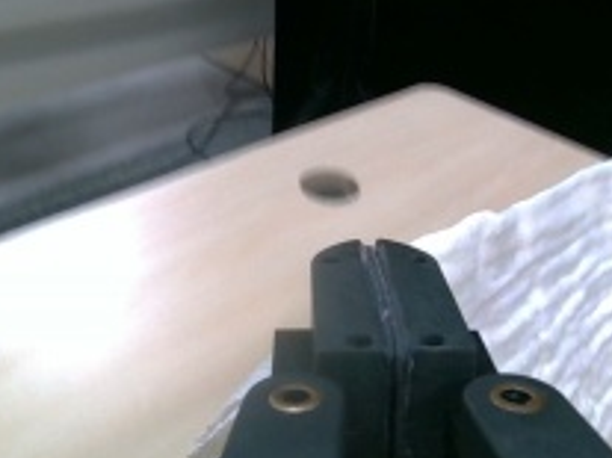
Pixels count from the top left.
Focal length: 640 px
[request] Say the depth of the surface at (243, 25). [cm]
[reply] 187.7 cm.
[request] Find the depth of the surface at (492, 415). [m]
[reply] 0.068 m.
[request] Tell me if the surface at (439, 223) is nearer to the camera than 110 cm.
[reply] Yes.
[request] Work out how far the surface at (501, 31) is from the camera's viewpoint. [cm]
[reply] 103.7 cm.
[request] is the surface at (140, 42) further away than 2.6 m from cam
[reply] No.
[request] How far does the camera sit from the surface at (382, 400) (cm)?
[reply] 8.0 cm.
